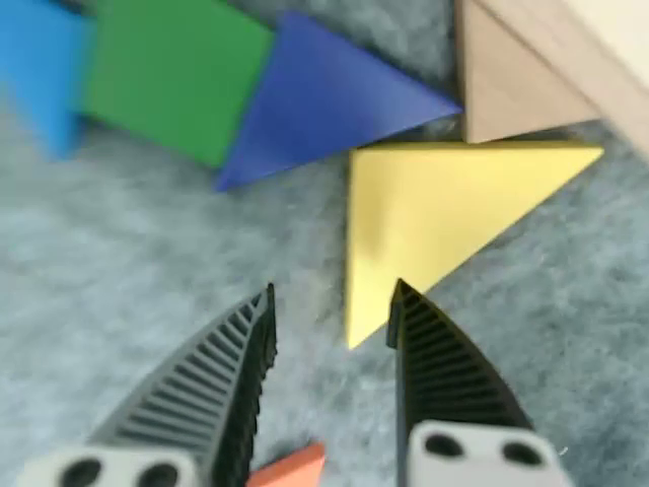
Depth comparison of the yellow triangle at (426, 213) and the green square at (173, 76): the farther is the yellow triangle.
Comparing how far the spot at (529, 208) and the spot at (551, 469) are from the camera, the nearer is the spot at (551, 469).
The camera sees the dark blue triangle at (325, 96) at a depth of 11 centimetres.
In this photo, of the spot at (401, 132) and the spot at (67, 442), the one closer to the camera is the spot at (401, 132).
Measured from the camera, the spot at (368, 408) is 18 centimetres away.
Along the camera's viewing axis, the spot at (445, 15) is 11 centimetres out.
